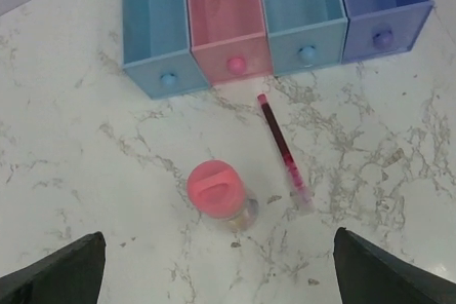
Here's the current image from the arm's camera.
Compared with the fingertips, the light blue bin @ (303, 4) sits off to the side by 9.6 cm right.
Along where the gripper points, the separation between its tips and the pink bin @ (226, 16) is 38.4 cm.
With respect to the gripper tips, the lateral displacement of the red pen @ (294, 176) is 7.6 cm right.
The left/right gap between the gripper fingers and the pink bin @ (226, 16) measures 0.8 cm right.
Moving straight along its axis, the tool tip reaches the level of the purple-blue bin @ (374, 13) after 27.2 cm.
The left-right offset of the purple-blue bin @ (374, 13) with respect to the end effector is 14.0 cm right.
